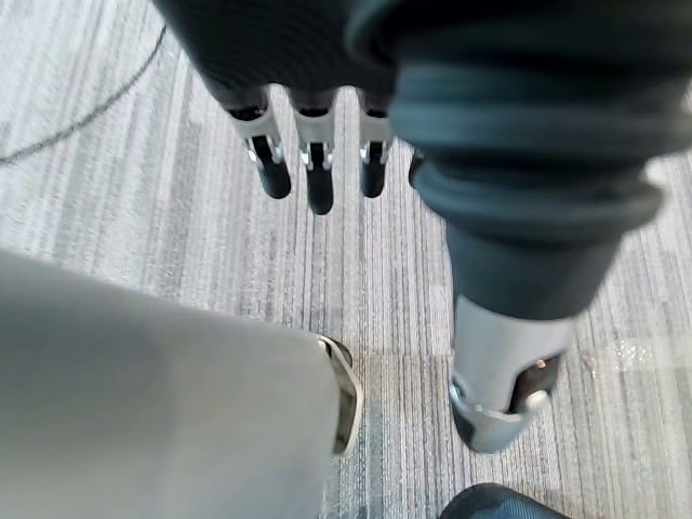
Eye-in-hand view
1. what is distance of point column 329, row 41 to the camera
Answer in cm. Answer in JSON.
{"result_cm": 6.3}
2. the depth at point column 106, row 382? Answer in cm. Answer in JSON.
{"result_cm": 7.9}
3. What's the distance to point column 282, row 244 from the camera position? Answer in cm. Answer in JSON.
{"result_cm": 49.8}
